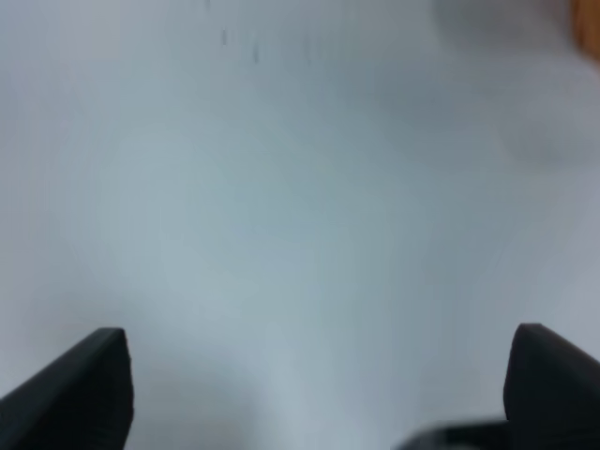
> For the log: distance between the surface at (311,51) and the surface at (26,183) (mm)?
Somewhere around 210 millimetres.
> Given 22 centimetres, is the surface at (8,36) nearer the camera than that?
no
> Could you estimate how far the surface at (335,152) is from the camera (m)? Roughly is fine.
Looks like 0.39 metres.
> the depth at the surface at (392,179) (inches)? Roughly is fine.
It's roughly 15 inches from the lens.
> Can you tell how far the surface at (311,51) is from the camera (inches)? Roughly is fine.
15 inches, roughly.
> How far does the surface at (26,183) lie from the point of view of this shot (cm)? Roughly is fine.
The surface at (26,183) sits about 38 centimetres away.
